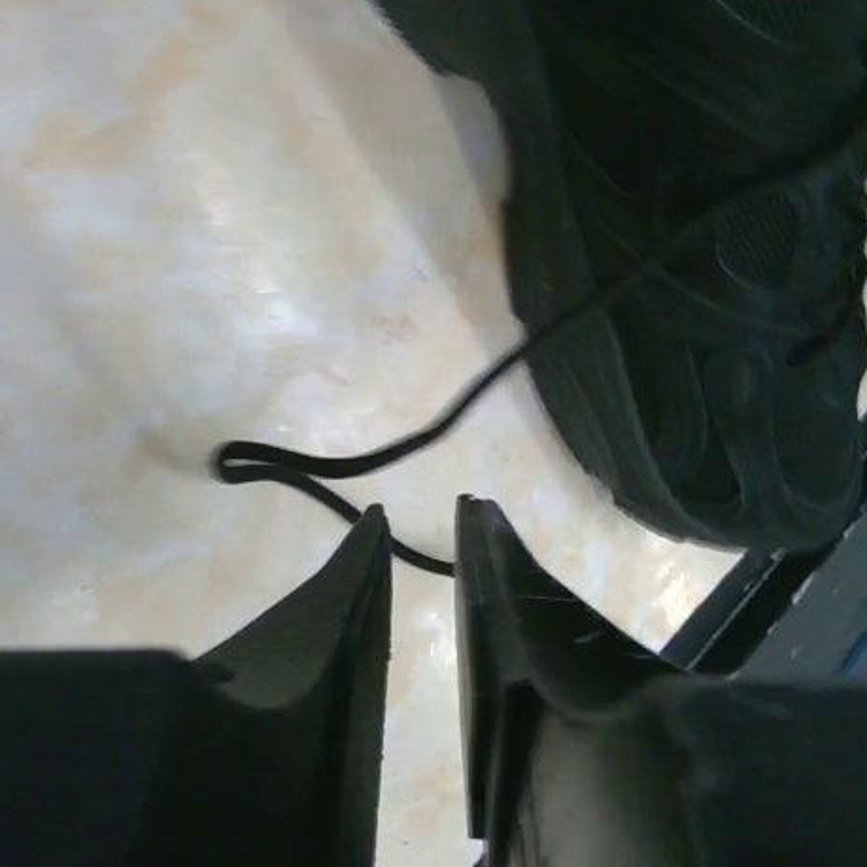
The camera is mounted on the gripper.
Forward distance along the gripper's pointing direction, fingertips to the shoe (centimetres)? Roughly is fine.
8 cm.
Say whether the arm needs to shift left or right to align with the shoe.
Right.
